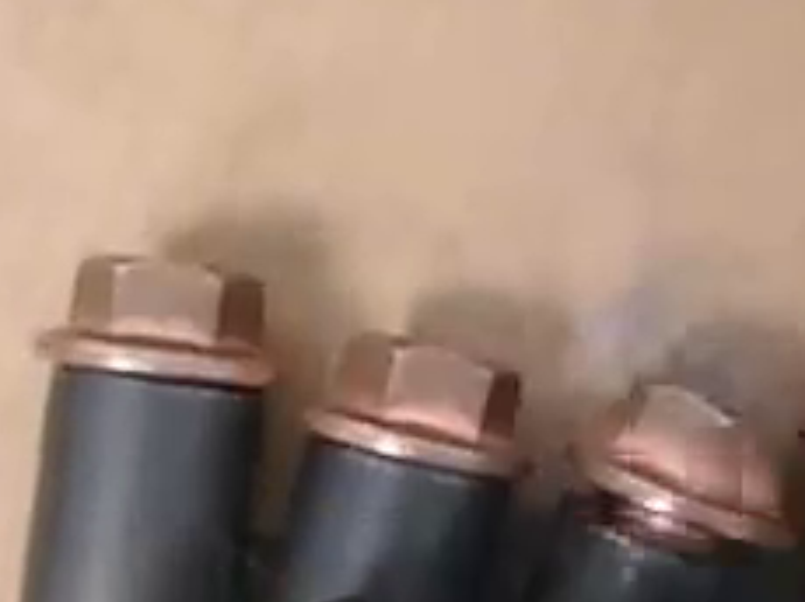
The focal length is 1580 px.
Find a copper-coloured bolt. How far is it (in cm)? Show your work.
Pixel: (173, 320)
Edge pixels: (72, 306), (263, 332)
Size in the image = sqrt((263 - 72)^2 + (332 - 306)^2) = 193 px
Actual size ≈ 1.7 cm
Distance from the camera = focal length * actual size / size in the image = 1580 * 1.7 / 193 = 13.9 cm
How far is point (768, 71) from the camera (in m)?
0.16
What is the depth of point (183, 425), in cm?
13.7
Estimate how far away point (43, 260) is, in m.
0.15
